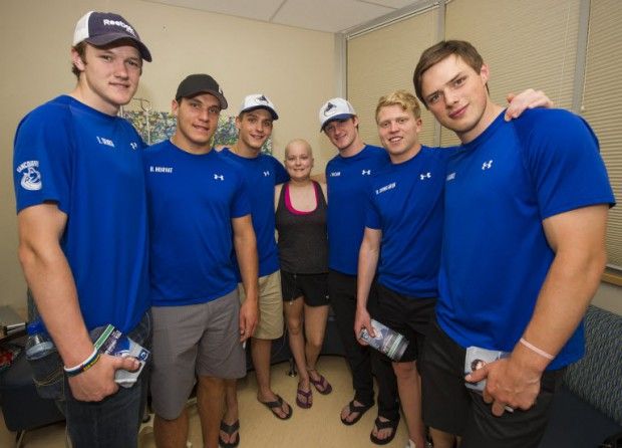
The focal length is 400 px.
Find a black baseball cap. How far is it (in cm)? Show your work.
Pixel: (200, 87)
Endpoints: (180, 84), (222, 91)
Size in the image = √((222 - 180)² + (91 - 84)²) = 43 px
Real size ≈ 17.3 cm
Depth = focal length × real size / size in the image = 400 × 17.3 / 43 = 160.9 cm
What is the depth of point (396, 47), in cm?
286.0
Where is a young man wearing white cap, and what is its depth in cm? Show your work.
Pixel: (349, 243)
Endpoints: (352, 107), (355, 421)
Size in the image = √((355 - 352)² + (421 - 107)²) = 314 px
Real size ≈ 163.3 cm
Depth = focal length × real size / size in the image = 400 × 163.3 / 314 = 208.0 cm
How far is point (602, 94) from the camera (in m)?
1.879
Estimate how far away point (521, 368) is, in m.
1.084
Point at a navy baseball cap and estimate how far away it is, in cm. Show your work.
Pixel: (107, 31)
Endpoints: (76, 23), (150, 53)
Size in the image = √((150 - 76)² + (53 - 23)²) = 80 px
Real size ≈ 24.6 cm
Depth = focal length × real size / size in the image = 400 × 24.6 / 80 = 123.0 cm
